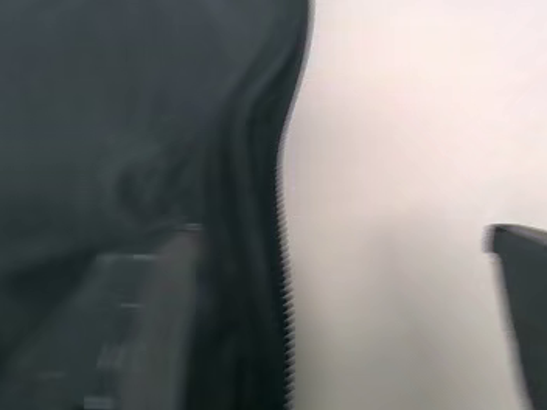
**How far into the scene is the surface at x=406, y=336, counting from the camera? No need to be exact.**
14 cm

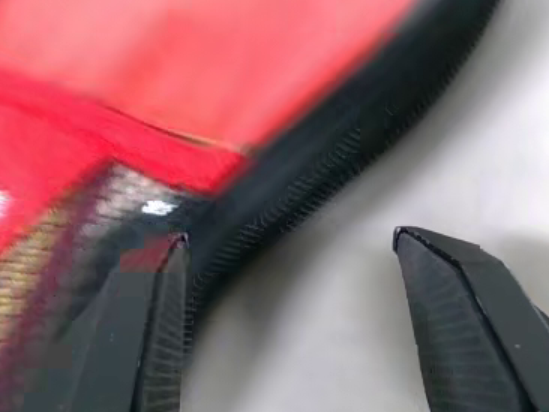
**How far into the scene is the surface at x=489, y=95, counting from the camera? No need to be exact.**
13 cm

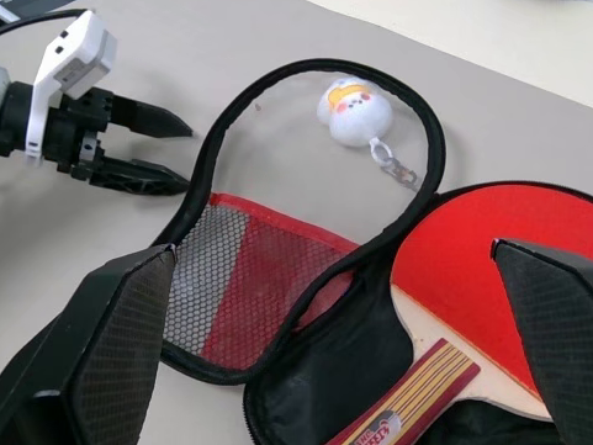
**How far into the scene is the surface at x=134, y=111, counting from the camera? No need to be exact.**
40 cm

